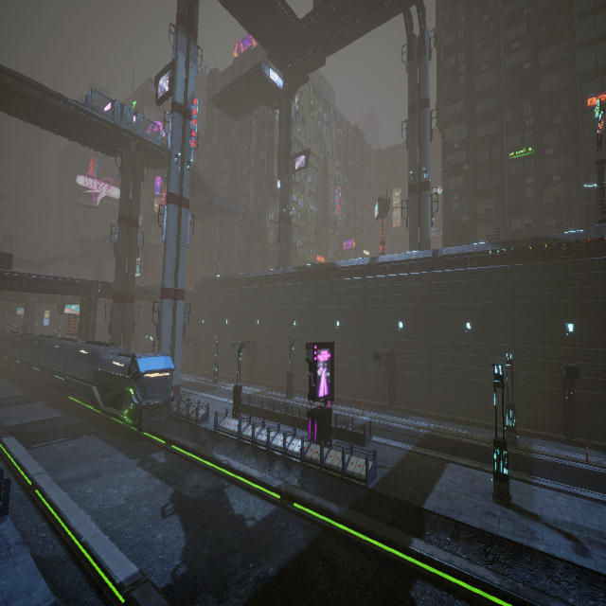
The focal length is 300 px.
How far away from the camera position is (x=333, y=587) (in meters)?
9.45

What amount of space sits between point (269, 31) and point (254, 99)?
446 inches

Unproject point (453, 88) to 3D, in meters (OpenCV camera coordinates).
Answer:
(17.71, -25.30, 35.75)

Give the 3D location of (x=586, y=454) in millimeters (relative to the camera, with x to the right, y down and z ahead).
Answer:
(15311, 8205, 16359)

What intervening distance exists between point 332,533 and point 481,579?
512 centimetres

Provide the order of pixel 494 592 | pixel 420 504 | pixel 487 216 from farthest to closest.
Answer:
1. pixel 487 216
2. pixel 420 504
3. pixel 494 592

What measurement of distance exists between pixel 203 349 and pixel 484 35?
53.6 m

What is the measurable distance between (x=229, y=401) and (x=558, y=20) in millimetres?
50892

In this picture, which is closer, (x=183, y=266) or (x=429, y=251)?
(x=429, y=251)

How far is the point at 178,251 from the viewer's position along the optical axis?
1149 inches

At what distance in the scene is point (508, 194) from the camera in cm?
3172

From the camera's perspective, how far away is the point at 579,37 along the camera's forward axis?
95.9 feet

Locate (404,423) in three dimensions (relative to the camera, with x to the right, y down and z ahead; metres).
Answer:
(7.43, 8.81, 22.11)

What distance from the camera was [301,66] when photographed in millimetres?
39500

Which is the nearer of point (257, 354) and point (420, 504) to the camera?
point (420, 504)

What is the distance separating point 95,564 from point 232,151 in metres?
64.7

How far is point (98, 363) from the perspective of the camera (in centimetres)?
2577

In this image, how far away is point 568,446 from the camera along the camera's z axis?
729 inches

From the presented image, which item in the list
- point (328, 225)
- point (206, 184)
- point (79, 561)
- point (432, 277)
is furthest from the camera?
point (328, 225)

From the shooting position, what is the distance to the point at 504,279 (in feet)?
75.7

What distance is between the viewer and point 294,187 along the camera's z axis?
61.9m

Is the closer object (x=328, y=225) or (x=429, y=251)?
(x=429, y=251)

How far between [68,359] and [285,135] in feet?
122
